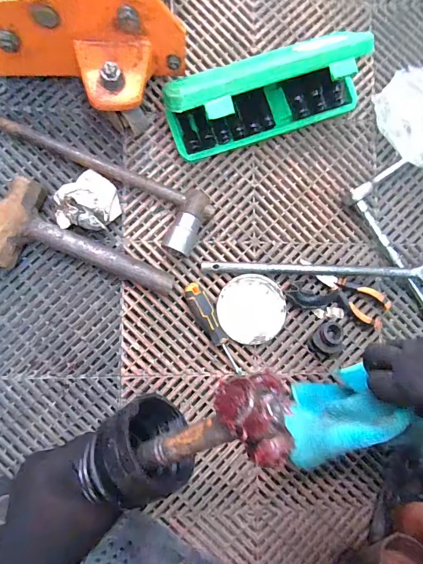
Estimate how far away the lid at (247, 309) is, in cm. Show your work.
Edge pixels: (216, 309), (287, 309)
Physical size across the view: about 10.8 cm
Apparent size = 287 - 216 = 71 px
Focal length: about 330 px
Distance = focal length * physical size / apparent size = 330 * 10.8 / 71 = 50.2 cm
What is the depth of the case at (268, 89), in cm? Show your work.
Edge pixels: (164, 113), (374, 50)
Physical size across the view: about 31.4 cm
Apparent size = sqrt((374 - 164)^2 + (113 - 50)^2) = 219 px
Distance = focal length * physical size / apparent size = 330 * 31.4 / 219 = 47.3 cm
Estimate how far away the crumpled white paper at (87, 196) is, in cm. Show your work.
Edge pixels: (52, 199), (119, 199)
Physical size across the view: about 9.4 cm
Apparent size = 119 - 52 = 67 px
Distance = focal length * physical size / apparent size = 330 * 9.4 / 67 = 46.3 cm
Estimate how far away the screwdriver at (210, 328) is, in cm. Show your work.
Edge pixels: (191, 282), (237, 373)
Physical size across the view: about 15.0 cm
Apparent size = sqrt((237 - 191)^2 + (373 - 282)^2) = 102 px
Distance = focal length * physical size / apparent size = 330 * 15.0 / 102 = 48.5 cm
